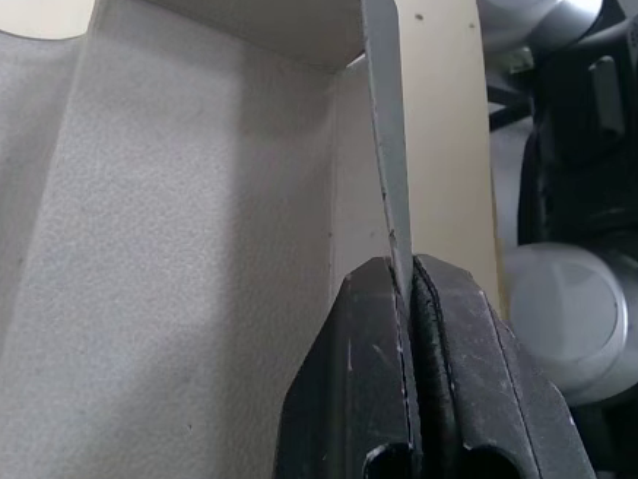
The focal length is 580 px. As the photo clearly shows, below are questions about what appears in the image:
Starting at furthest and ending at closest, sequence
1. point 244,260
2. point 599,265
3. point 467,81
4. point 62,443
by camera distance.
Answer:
point 599,265
point 467,81
point 244,260
point 62,443

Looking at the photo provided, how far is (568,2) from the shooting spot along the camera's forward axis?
0.35m

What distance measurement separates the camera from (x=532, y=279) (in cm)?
32.2

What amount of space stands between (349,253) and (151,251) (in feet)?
0.13

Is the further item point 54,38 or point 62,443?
point 54,38

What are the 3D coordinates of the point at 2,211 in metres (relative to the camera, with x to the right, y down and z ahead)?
(-0.059, -0.005, 0.110)

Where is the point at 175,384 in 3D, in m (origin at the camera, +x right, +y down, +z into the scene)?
(-0.024, 0.025, 0.100)

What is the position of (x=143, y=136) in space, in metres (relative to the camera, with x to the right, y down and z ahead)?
(-0.035, -0.021, 0.117)

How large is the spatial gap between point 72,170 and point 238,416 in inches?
2.15

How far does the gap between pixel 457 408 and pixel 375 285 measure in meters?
0.02

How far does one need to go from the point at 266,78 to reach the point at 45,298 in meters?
0.07

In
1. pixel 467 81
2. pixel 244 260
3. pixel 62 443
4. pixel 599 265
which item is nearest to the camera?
pixel 62 443

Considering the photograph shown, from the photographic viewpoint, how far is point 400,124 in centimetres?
10.6

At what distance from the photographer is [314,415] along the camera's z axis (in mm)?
62

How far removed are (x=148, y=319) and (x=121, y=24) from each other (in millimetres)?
67

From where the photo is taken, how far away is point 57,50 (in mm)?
130

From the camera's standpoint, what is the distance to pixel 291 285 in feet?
0.39

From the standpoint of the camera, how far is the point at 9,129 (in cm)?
11.9

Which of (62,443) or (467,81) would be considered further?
(467,81)

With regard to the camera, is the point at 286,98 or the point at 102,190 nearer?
the point at 102,190

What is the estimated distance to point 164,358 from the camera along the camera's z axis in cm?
10.1

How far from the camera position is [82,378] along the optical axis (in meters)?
0.09

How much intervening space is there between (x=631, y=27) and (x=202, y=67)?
28.0 cm
